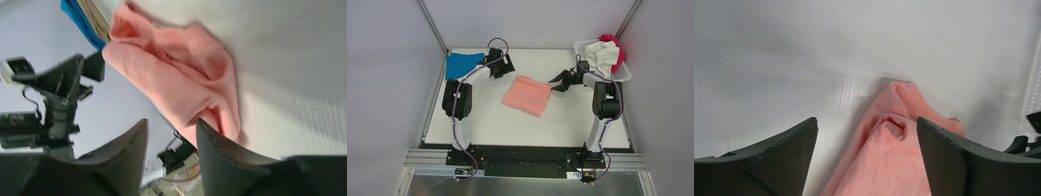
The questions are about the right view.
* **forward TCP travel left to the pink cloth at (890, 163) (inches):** 0.8
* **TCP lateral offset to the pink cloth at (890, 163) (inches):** 1.3 to the right
